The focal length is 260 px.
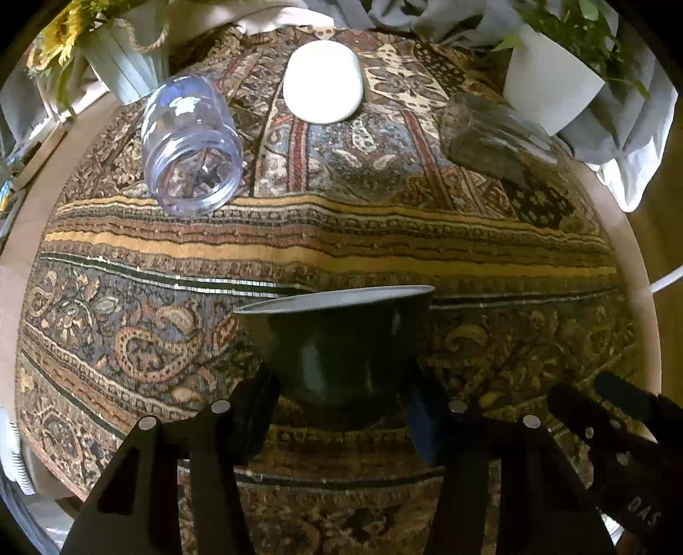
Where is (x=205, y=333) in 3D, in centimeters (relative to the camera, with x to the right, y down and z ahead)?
(-7.3, 2.4, 12.8)

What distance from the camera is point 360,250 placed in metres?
0.152

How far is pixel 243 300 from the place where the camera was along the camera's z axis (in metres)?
0.136

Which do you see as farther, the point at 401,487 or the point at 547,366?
the point at 547,366

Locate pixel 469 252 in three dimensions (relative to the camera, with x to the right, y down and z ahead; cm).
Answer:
(8.7, -2.5, 15.8)

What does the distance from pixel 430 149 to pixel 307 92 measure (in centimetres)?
11.3

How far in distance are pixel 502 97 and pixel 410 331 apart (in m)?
0.430

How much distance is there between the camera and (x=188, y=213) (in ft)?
0.466

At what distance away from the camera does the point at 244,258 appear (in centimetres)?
14.5

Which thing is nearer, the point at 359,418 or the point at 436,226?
the point at 359,418

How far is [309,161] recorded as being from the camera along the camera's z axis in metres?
0.175

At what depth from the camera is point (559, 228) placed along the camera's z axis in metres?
0.179

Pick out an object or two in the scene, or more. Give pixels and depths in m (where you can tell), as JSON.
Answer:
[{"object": "white cup", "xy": [322, 81], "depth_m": 0.151}, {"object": "patterned cloth", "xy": [299, 239], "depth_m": 0.152}, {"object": "sunflower vase", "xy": [124, 68]}, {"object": "smoky glass", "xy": [491, 137]}, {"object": "white plant pot", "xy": [551, 86]}, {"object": "dark green cup", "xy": [342, 346], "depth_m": 0.072}]

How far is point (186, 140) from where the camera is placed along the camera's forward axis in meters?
0.104

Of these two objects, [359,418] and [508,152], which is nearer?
[359,418]

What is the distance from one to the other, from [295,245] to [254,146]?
10.3 centimetres

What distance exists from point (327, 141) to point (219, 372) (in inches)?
7.18

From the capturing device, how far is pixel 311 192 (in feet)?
0.538
